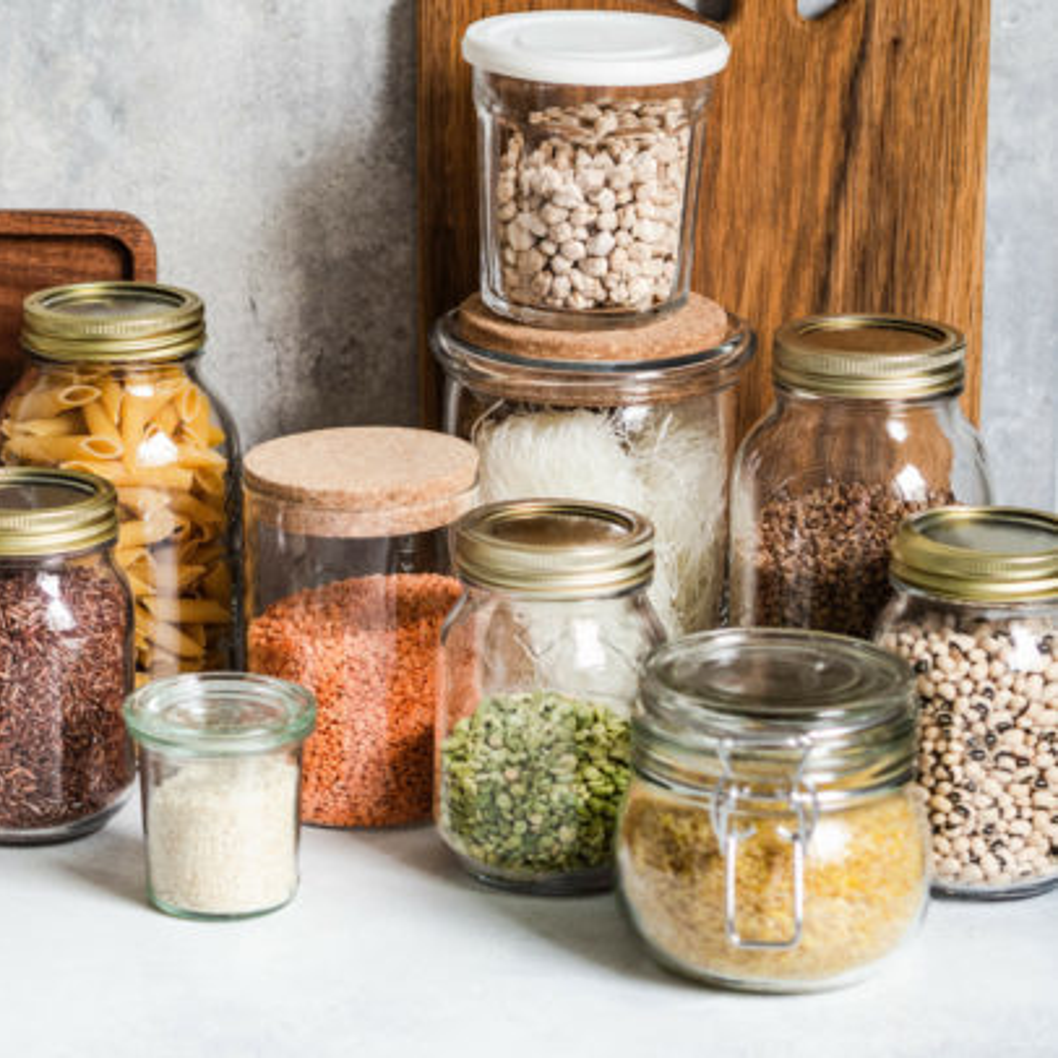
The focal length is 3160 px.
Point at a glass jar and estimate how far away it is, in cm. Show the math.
Pixel: (358, 605)
Opposite edges: (353, 428), (368, 824)
Span in the image = √((368 − 353)² + (824 − 428)²) = 396 px
Physical span ≈ 15.5 cm
Distance = focal length × physical span / span in the image = 3160 × 15.5 / 396 = 123.7 cm
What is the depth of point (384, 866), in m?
1.204
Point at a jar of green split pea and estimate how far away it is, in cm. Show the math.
Pixel: (540, 689)
Opposite edges: (519, 887), (561, 501)
Span in the image = √((561 − 519)² + (887 − 501)²) = 388 px
Physical span ≈ 14.4 cm
Distance = focal length × physical span / span in the image = 3160 × 14.4 / 388 = 117.3 cm
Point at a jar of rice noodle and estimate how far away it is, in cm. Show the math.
Pixel: (611, 428)
Opposite edges: (446, 314), (725, 509)
Span in the image = √((725 − 446)² + (509 − 314)²) = 340 px
Physical span ≈ 13.8 cm
Distance = focal length × physical span / span in the image = 3160 × 13.8 / 340 = 128.3 cm
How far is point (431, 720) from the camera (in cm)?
123.3
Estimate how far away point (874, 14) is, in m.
1.323
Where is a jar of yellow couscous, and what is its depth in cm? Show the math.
Pixel: (772, 809)
Opposite edges: (767, 629), (777, 991)
Span in the image = √((777 − 767)² + (991 − 629)²) = 362 px
Physical span ≈ 12.5 cm
Distance = focal length × physical span / span in the image = 3160 × 12.5 / 362 = 109.1 cm
